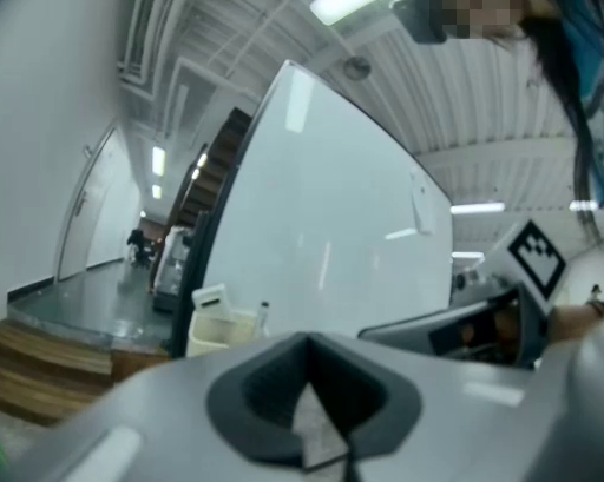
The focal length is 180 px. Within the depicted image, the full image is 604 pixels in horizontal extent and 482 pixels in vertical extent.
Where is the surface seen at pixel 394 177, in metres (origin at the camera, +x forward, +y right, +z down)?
(0.635, 0.365, -0.254)

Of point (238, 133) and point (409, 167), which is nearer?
point (409, 167)

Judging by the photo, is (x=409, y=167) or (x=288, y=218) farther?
(x=409, y=167)

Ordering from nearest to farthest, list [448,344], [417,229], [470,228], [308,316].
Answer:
[448,344] < [308,316] < [417,229] < [470,228]

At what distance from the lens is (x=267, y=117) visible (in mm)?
401

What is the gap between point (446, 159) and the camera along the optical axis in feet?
5.88

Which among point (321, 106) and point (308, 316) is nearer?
point (308, 316)

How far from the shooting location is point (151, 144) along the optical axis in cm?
232.7

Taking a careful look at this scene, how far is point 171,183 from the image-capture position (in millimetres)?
3523

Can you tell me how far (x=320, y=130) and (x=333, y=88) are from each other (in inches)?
9.56

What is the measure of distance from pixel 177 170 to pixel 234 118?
7.033 ft

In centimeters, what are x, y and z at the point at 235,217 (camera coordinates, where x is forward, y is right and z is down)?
(34.7, -13.5, -4.8)

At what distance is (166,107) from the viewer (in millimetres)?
1596

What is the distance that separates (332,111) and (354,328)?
0.69m

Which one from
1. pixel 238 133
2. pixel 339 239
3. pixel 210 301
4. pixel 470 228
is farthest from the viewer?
pixel 470 228

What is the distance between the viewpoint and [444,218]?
2.840 ft

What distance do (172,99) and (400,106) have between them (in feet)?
8.50

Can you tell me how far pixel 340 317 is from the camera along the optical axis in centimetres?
44.5

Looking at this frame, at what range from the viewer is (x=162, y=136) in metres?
2.16

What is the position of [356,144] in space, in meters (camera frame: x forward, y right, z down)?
(0.548, 0.185, -0.330)

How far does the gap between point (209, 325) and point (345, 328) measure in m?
0.35

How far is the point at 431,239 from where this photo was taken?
0.74 metres

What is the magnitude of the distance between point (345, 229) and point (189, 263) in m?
0.38
